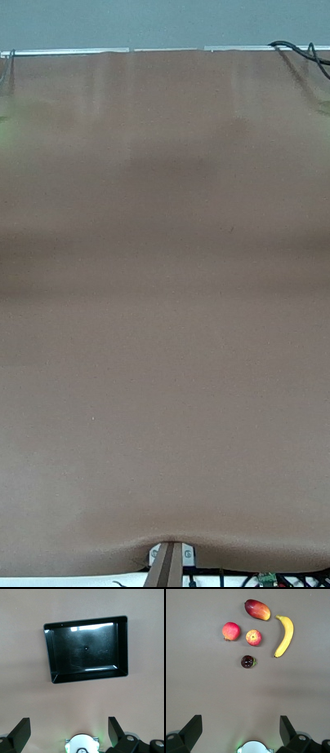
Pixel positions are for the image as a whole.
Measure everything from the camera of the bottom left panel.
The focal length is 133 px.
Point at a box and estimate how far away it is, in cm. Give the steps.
Position in the image: (87, 678)
Opposite edges: (48, 654), (127, 645)
Span in the image = sqrt((127 - 48)^2 + (654 - 645)^2) = 80 px
Actual span: about 33.3 cm
Distance = focal length * actual span / span in the image = 133 * 33.3 / 80 = 55.4 cm
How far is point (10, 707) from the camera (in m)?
0.691
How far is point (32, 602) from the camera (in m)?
0.561
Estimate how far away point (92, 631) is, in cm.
59.3
